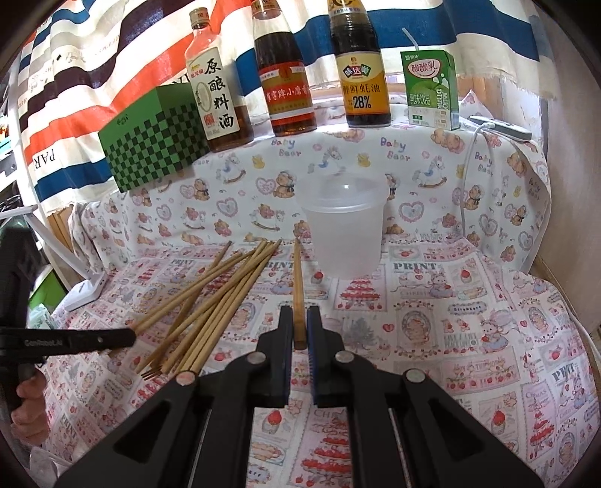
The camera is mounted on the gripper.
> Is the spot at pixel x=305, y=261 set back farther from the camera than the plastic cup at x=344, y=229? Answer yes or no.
Yes
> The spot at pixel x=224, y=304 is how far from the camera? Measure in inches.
9.8 in
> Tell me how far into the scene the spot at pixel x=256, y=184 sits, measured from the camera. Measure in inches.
11.7 in
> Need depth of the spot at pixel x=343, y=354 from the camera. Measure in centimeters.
7.9 cm
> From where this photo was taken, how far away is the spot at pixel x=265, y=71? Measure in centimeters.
22.4 cm
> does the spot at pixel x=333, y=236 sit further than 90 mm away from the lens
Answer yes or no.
Yes
